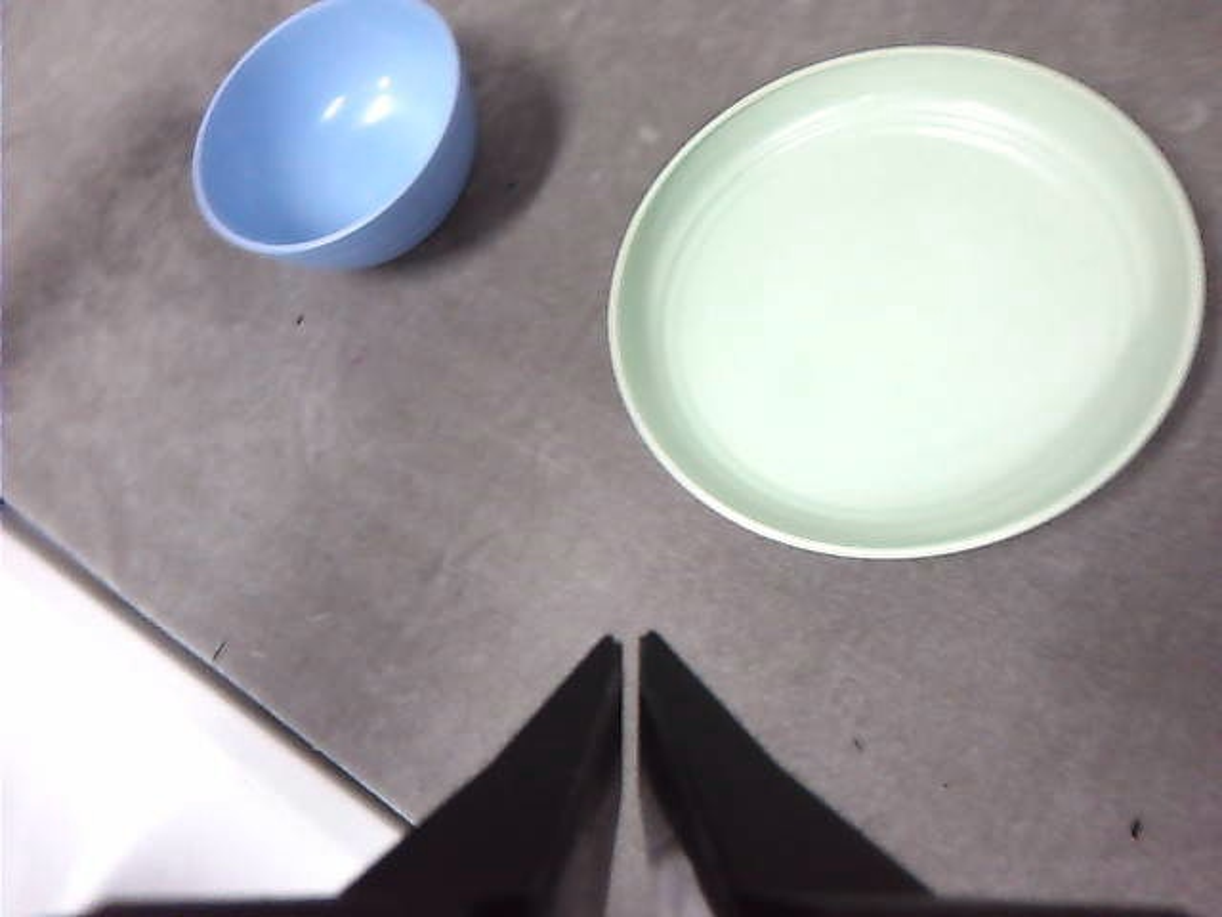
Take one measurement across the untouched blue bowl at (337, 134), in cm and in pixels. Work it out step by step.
True size: about 13.0 cm
Edges: (199, 133), (474, 133)
Size in pixels = 474 - 199 = 275 px
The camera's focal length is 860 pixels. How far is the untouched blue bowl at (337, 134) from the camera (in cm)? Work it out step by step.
Depth = focal length * true size / size in pixels = 860 * 13.0 / 275 = 40.7 cm
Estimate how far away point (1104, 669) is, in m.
0.271
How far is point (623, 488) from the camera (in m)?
0.340
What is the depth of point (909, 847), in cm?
27.2
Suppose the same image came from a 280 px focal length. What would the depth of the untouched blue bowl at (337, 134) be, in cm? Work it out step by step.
Depth = focal length * true size / size in pixels = 280 * 13.0 / 275 = 13.2 cm
